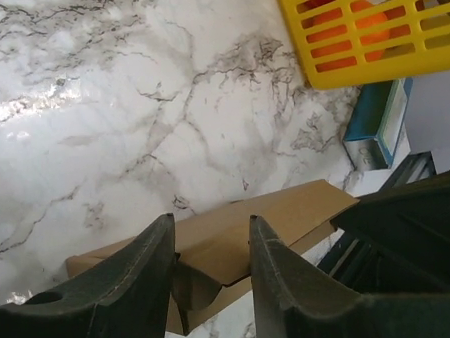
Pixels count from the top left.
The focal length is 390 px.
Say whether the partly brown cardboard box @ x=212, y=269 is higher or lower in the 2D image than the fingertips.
lower

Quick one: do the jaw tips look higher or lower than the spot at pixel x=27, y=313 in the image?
higher

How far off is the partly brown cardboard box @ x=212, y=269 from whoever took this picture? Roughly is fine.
6 in

